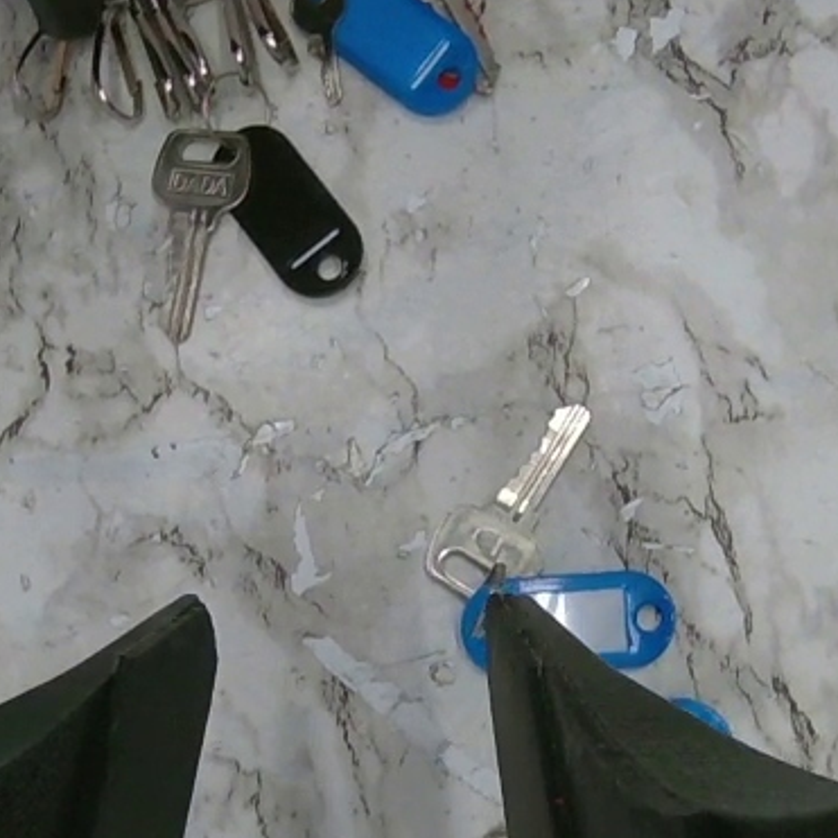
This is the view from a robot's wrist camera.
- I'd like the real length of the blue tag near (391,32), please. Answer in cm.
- 3.8cm
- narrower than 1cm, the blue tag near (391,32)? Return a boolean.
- false
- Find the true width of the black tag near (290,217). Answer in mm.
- 22mm
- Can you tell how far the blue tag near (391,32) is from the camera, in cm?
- 21.5cm
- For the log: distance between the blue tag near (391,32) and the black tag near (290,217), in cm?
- 5.3cm
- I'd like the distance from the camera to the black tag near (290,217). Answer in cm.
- 21.1cm
